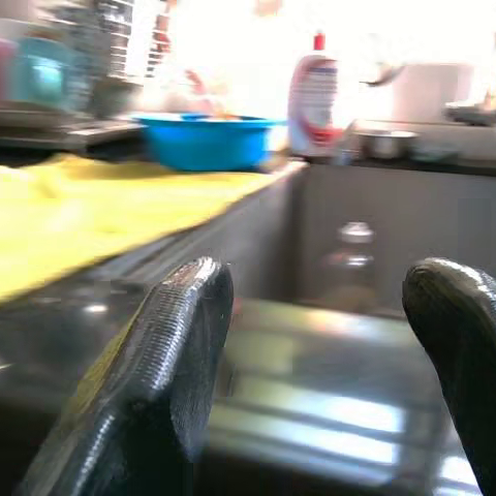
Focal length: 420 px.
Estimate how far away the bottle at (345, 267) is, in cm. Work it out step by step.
True span ≈ 6.5 cm
Edges: (323, 267), (373, 267)
Span in pixels = 373 − 323 = 50 px
Distance from the camera = focal length × true span ÷ span in pixels = 420 × 6.5 ÷ 50 = 54.6 cm
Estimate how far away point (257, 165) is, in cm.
48.8
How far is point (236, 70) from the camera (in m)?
0.595
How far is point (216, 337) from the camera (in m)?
0.096
